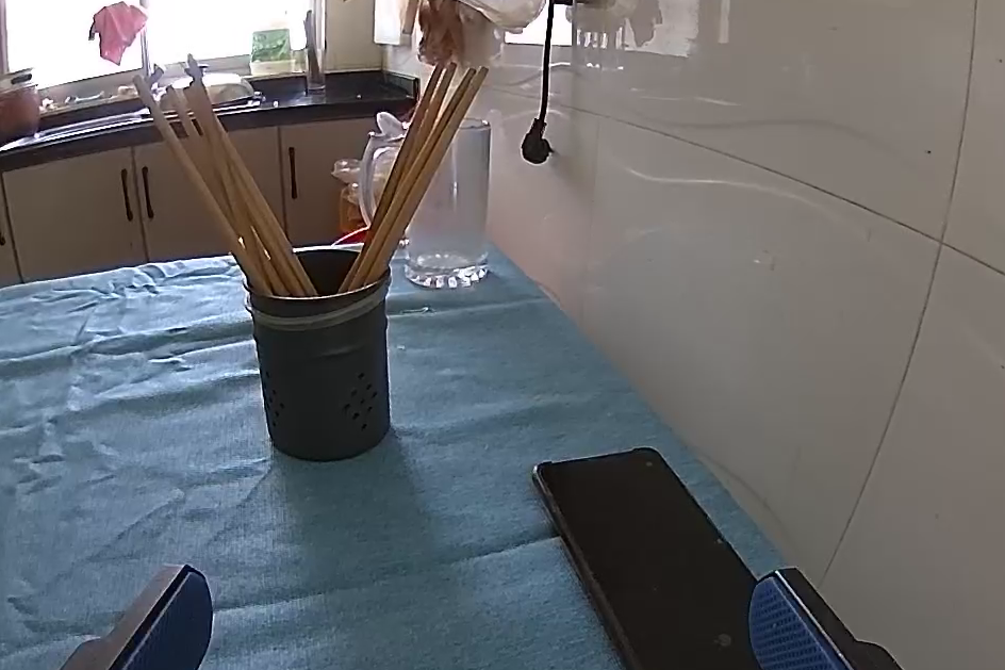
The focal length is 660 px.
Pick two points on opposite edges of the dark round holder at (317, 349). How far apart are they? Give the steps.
Real size ≈ 12.6 cm
Opposite edges: (318, 460), (320, 247)
Apparent size = √((320 - 318)² + (460 - 247)²) = 213 px
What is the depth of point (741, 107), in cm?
44.8
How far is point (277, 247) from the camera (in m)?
0.352
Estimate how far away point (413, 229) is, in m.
0.595
